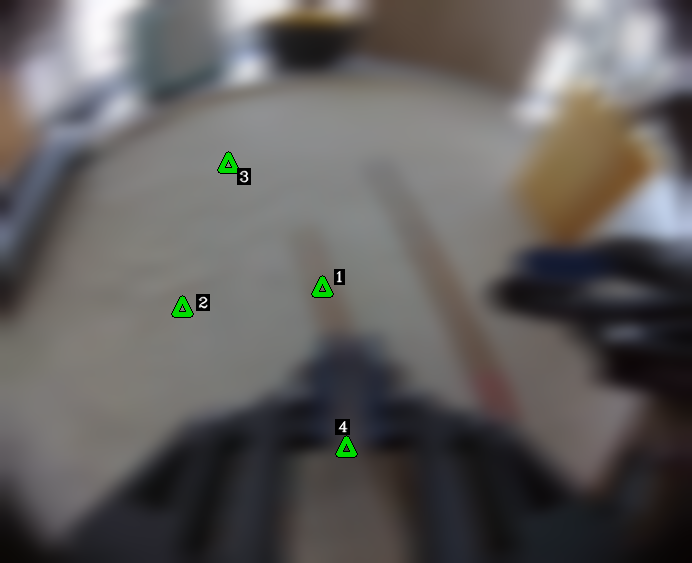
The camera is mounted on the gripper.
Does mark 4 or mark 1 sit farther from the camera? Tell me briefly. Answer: Mark 1 is more distant.
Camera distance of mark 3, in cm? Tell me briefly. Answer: About 18cm.
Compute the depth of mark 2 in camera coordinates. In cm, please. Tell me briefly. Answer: It's 12cm away.
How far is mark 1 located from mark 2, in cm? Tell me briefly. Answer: Around 8cm, point to point.
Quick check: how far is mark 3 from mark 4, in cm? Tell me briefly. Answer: Straight line: 20cm.
